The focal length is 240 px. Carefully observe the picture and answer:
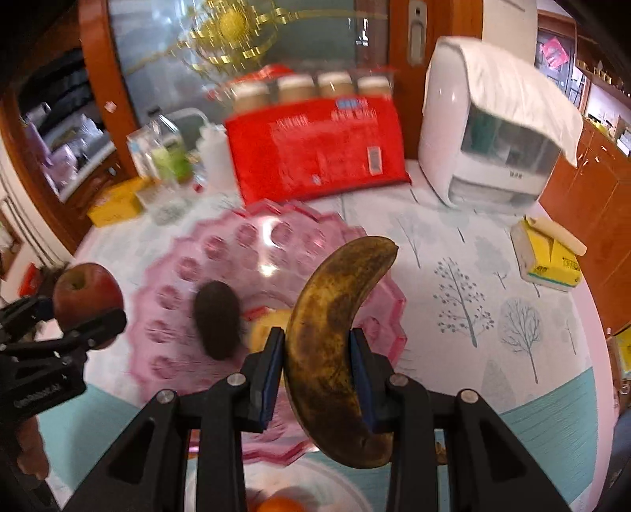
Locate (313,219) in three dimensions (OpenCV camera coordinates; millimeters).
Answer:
(-4, -59, 274)

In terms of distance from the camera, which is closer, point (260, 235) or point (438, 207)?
point (260, 235)

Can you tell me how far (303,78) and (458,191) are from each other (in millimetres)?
306

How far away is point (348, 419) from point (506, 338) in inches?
10.46

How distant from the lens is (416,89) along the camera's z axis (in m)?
0.347

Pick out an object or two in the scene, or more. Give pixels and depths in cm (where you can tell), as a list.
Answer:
- brown overripe banana (335,331): 10.9 cm
- clear plate (302,479)
- dark avocado (219,323): 21.3 cm
- yellow tissue pack (548,256)

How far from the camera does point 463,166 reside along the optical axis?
283mm

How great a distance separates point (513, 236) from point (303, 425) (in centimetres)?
43.4

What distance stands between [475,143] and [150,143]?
0.591 metres

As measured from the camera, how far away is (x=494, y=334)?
0.765 ft

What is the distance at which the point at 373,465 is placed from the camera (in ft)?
0.264

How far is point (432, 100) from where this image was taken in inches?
11.43

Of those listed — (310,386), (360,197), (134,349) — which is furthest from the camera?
(360,197)

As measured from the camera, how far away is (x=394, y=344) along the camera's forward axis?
0.175 m

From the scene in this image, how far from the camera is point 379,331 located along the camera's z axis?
196 millimetres

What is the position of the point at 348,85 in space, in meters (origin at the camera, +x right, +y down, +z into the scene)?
(0.050, -0.290, 0.291)

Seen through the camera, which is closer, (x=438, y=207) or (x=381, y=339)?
(x=381, y=339)

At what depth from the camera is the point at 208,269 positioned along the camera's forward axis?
27.6 cm
